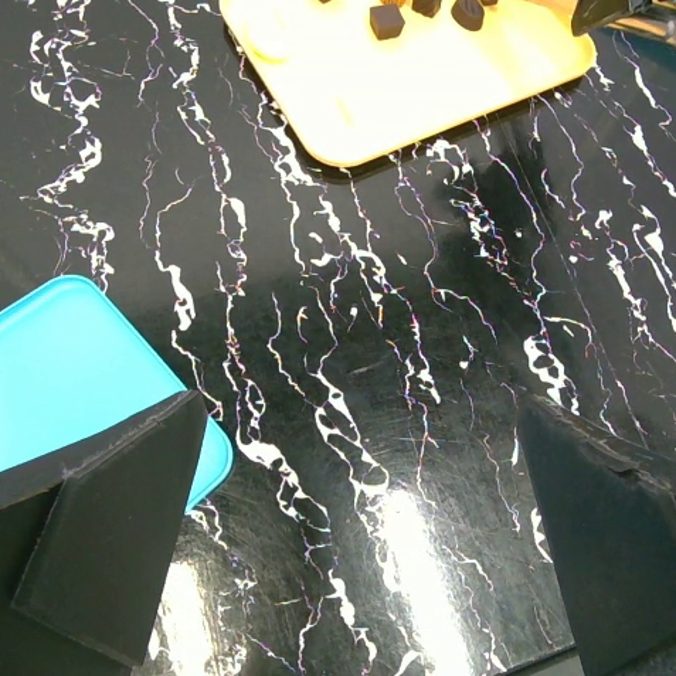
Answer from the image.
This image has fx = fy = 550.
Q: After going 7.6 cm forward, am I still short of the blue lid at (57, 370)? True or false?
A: true
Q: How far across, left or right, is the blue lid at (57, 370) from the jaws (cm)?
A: It's 20.8 cm left.
